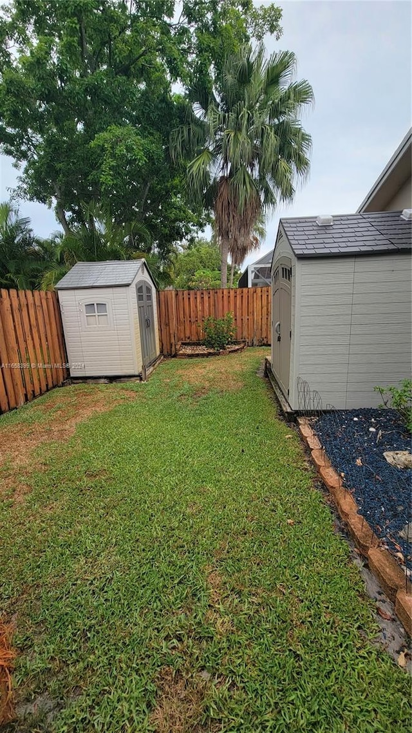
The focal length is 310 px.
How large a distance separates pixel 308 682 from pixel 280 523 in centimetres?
97

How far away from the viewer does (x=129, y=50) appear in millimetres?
10875

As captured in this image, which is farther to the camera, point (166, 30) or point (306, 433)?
point (166, 30)

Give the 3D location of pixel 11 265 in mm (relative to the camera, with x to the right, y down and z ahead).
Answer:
(-5367, -2794, 8414)

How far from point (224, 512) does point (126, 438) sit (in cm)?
180

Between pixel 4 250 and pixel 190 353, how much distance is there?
5.89 meters

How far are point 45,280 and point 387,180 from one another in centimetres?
745

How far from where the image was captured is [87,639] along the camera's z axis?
1548 millimetres

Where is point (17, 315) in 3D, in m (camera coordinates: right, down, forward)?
(-3.16, -0.85, 5.12)

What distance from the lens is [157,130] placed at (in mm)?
11102

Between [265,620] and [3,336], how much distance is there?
16.6 ft

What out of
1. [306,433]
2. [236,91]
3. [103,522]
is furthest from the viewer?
[236,91]

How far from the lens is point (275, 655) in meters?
1.44

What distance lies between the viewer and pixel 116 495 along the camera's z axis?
2.65 metres

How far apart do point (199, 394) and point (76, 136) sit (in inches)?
446

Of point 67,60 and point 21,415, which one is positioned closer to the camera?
point 21,415

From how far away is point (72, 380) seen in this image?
6559 mm

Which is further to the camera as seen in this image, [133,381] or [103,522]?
[133,381]

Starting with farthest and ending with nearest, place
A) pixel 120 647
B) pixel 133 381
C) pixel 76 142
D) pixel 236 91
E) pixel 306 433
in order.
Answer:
pixel 76 142 → pixel 236 91 → pixel 133 381 → pixel 306 433 → pixel 120 647

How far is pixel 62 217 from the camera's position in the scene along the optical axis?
12.4m

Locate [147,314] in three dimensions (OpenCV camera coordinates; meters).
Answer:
(-1.44, -1.28, 7.45)

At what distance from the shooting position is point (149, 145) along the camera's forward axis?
10.2m

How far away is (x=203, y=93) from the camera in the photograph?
9.76 meters
